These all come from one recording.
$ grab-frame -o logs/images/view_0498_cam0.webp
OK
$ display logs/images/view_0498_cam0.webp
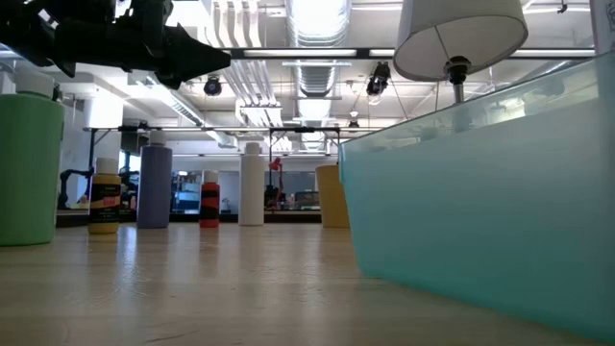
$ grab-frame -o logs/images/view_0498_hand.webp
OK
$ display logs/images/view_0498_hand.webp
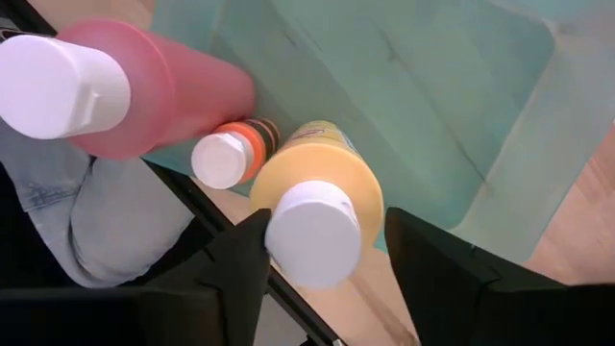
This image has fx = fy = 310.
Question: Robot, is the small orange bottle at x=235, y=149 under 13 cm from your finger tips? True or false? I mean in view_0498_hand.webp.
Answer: True.

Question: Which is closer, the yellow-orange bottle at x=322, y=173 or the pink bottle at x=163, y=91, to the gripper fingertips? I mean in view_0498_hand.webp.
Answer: the yellow-orange bottle

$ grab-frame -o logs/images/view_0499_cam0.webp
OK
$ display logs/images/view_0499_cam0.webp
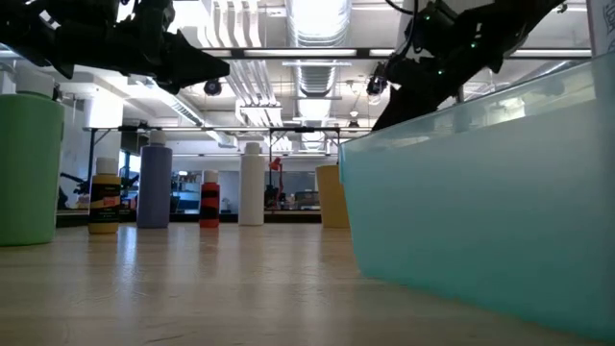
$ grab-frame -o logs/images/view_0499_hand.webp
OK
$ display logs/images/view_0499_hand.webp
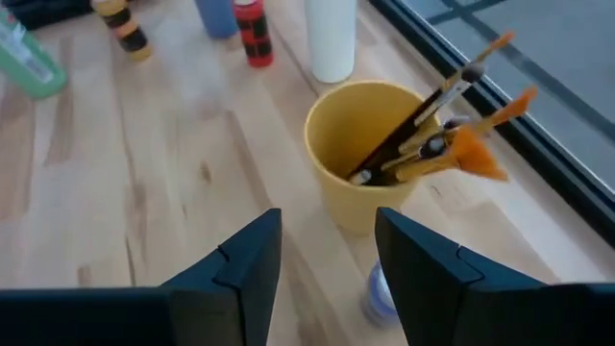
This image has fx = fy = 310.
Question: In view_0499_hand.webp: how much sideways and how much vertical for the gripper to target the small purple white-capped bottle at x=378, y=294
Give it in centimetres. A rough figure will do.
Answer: About 3 cm right and 6 cm down.

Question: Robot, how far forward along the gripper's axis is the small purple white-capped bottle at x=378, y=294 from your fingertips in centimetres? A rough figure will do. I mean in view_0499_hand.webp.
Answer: The small purple white-capped bottle at x=378, y=294: 3 cm.

